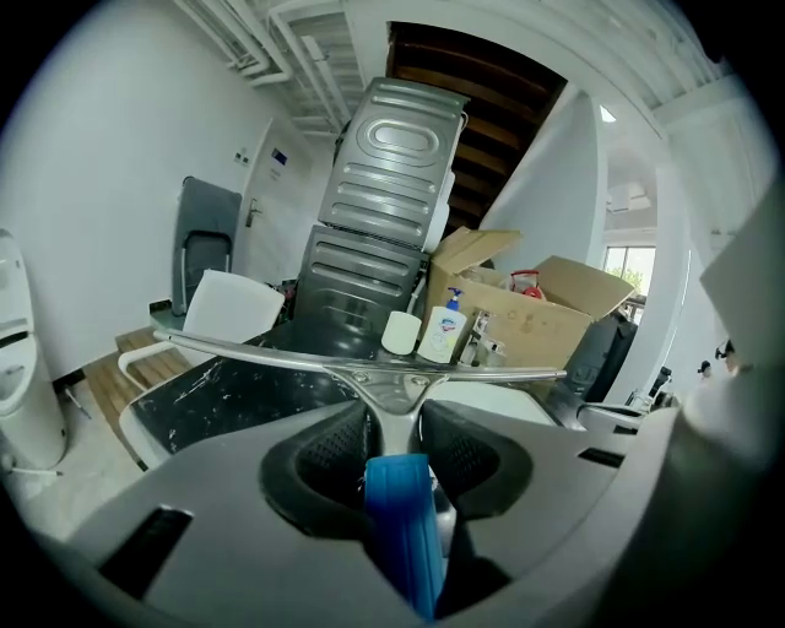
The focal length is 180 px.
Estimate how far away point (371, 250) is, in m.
0.769
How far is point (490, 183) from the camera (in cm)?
164.5
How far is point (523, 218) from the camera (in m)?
1.329
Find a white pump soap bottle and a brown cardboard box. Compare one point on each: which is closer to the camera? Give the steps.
White pump soap bottle: at (445, 324), depth ≈ 46.8 cm
Brown cardboard box: at (537, 333), depth ≈ 52.2 cm
Comparison: 46.8 < 52.2
Closer: white pump soap bottle
